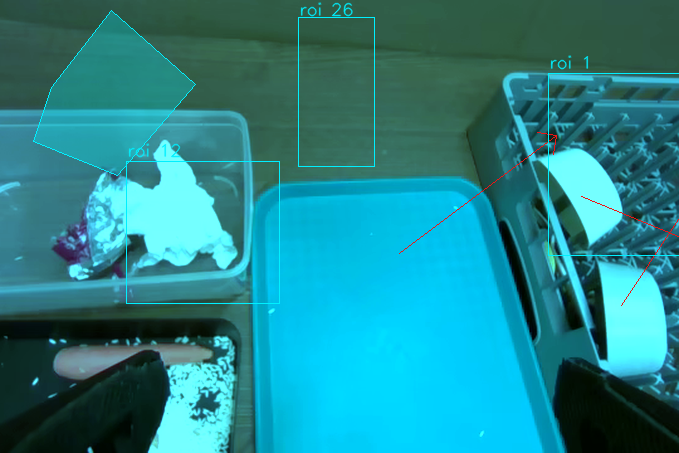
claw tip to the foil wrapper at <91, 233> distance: 426 mm
